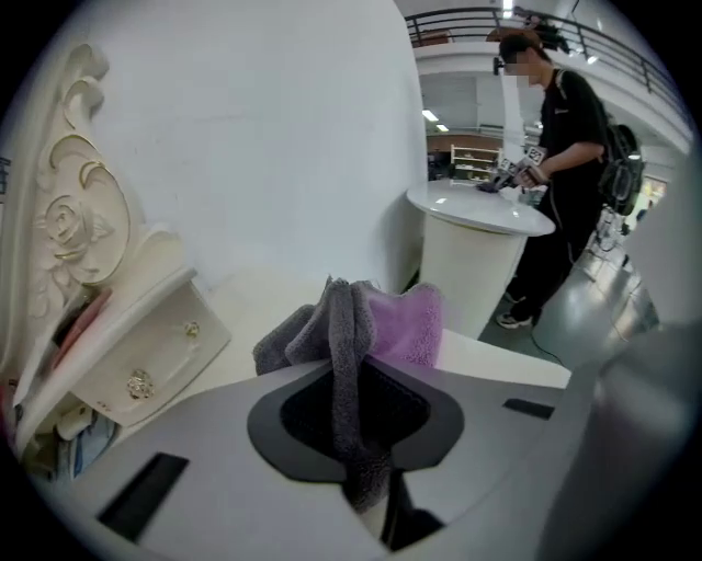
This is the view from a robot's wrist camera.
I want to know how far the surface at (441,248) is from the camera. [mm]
approx. 545 mm
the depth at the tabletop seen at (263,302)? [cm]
approx. 18.5 cm
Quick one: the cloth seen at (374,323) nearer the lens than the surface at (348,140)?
yes
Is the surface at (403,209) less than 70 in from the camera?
yes
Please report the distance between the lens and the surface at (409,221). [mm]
approx. 882 mm
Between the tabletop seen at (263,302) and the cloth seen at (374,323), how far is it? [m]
approx. 0.146 m
